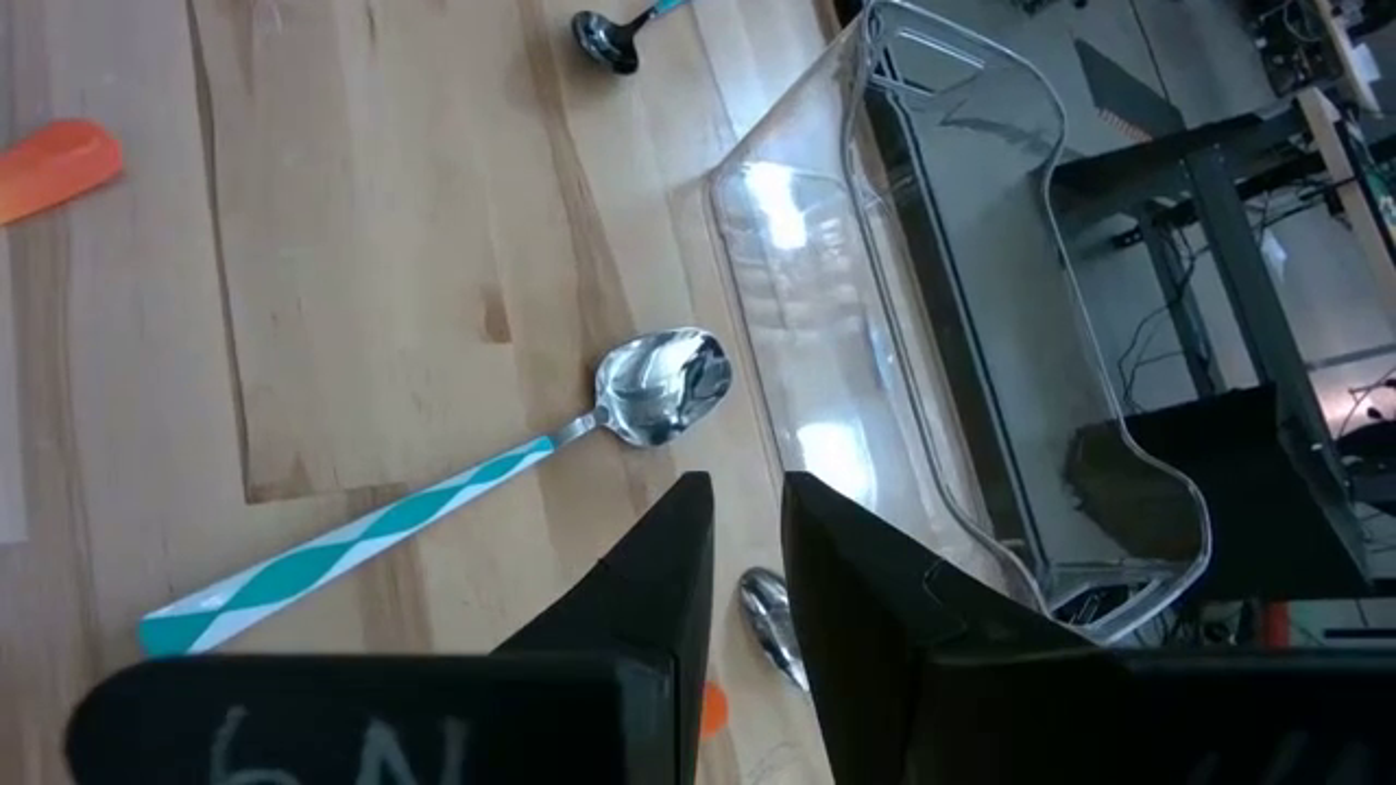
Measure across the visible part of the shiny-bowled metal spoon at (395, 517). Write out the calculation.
Physical span ≈ 19.1 cm
Edges: (142, 644), (722, 354)
Apparent span = √((722 − 142)² + (644 − 354)²) = 648 px
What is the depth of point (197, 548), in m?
0.184
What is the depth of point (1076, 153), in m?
3.074
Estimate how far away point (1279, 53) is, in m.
4.754
